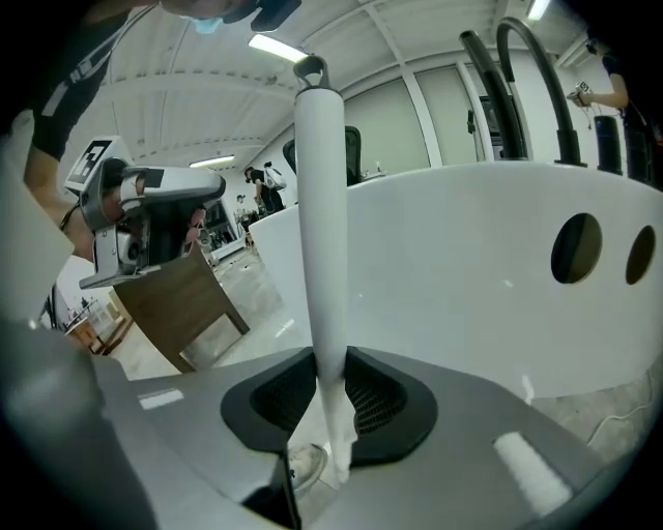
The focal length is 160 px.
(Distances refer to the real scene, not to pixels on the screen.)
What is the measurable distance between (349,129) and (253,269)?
206.6cm

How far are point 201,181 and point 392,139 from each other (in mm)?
3403

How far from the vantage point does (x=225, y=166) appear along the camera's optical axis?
12.265 ft

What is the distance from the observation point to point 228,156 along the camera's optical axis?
2864mm

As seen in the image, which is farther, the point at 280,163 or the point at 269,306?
the point at 280,163

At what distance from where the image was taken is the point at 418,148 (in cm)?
216.1

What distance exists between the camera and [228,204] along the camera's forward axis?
13.834 feet

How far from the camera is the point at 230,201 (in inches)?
167.21

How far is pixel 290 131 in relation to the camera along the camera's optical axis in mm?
2942

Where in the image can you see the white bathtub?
(486, 280)

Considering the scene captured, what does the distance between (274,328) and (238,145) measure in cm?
425.7

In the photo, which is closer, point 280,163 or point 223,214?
point 280,163

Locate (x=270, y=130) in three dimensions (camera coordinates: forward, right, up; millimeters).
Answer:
(2985, -1513, 3409)

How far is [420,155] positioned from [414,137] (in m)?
0.350

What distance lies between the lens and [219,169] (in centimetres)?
371.8

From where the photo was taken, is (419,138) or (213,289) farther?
(419,138)

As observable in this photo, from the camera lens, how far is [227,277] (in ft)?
7.208

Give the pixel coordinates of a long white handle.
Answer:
(320, 238)

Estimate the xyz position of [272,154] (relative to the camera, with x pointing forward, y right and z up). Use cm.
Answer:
(347.9, -157.1, 302.9)
